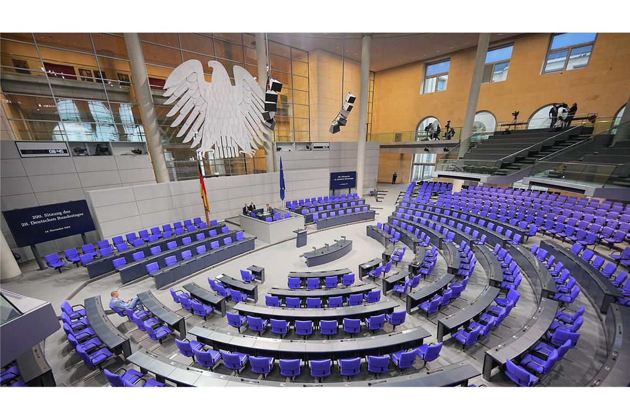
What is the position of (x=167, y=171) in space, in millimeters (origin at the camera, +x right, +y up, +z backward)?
(-8465, 2208, -13297)

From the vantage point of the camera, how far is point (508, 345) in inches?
186

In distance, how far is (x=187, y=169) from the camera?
15.9 m

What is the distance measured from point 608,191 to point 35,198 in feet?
74.6

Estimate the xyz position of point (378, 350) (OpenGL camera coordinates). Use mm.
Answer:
(1382, -3045, -5008)

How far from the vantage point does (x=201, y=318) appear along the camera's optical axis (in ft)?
22.5

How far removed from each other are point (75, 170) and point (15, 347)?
10.1 meters

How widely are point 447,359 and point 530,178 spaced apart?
11870 mm

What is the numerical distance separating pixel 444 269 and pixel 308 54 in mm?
19731

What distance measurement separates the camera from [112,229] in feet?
36.1

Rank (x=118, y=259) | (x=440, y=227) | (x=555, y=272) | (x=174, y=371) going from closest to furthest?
1. (x=174, y=371)
2. (x=555, y=272)
3. (x=118, y=259)
4. (x=440, y=227)

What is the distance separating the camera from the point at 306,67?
19.9 m

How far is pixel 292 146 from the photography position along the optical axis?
60.7ft

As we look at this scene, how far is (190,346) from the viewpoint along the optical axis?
16.3ft

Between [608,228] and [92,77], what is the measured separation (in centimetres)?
2462

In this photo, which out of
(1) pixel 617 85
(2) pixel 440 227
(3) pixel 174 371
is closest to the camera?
(3) pixel 174 371

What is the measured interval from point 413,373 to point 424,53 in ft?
82.7

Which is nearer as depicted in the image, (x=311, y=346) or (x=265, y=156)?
(x=311, y=346)

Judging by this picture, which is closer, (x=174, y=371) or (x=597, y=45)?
(x=174, y=371)

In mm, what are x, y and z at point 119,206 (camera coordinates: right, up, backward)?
(-9394, 146, -11125)

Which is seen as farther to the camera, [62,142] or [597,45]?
[597,45]

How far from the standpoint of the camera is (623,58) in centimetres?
1438

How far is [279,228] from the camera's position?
40.6 feet
